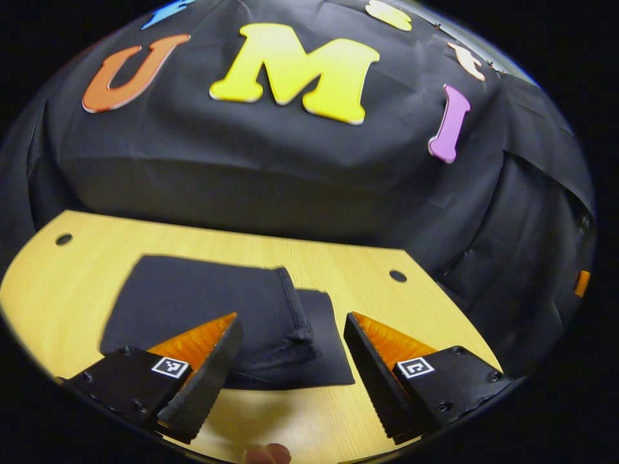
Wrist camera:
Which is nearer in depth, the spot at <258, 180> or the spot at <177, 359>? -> spot at <177, 359>
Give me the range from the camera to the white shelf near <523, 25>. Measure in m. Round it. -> Not found.
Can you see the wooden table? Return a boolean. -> True
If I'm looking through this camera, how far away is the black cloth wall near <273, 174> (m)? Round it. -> 0.42
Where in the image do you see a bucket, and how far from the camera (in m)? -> Not in this picture.
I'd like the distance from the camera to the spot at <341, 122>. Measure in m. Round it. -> 0.39
